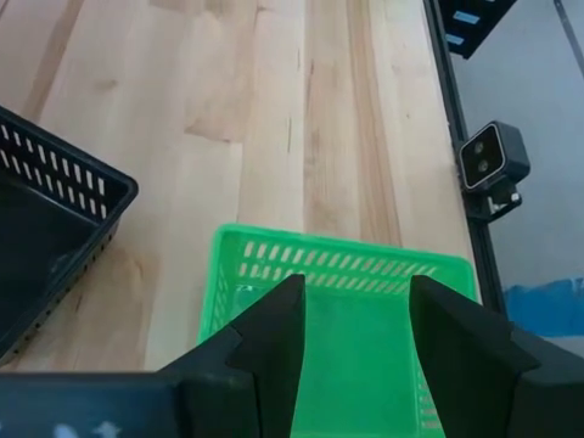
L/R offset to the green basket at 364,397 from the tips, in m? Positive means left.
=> -0.015
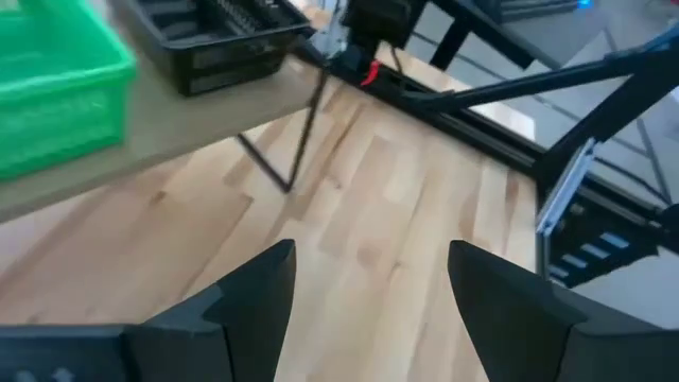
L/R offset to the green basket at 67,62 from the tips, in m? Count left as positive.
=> +0.190
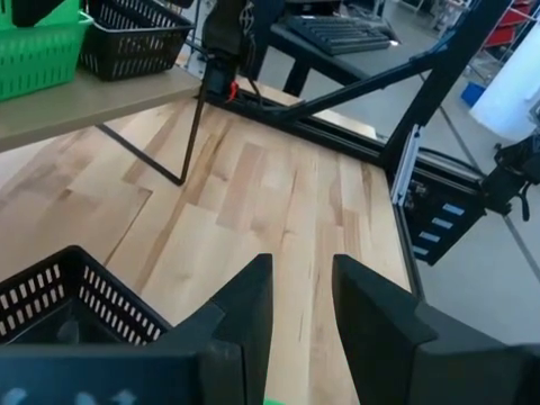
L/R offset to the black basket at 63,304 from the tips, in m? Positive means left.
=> +0.194
